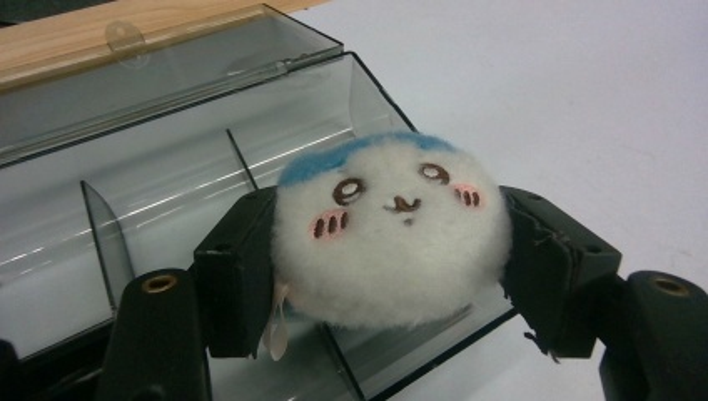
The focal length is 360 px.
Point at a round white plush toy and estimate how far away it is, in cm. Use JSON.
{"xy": [391, 228], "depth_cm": 7.1}
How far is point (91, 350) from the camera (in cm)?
12.1
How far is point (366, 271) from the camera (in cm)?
6.9
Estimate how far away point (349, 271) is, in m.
0.07
